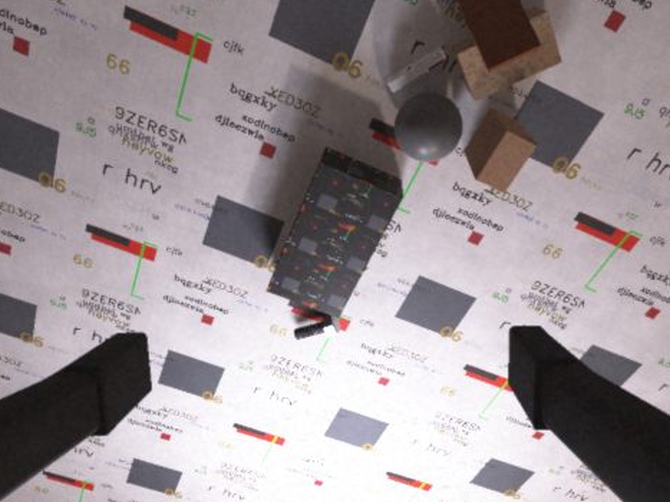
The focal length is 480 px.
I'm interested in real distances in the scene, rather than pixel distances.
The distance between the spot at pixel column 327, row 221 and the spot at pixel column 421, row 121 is 145mm.
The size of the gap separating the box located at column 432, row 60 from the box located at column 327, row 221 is 85mm.
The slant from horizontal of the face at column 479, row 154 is 90 degrees.
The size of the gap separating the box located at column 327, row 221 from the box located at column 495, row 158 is 73mm.
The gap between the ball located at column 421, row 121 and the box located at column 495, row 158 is 20mm.
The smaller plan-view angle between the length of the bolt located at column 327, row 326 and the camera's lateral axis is 22 degrees.
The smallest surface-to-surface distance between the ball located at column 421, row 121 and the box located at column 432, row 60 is 13mm.
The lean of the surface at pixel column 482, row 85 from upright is 90 degrees.
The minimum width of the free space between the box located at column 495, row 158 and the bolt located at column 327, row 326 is 262mm.
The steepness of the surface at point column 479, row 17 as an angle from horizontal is 43 degrees.
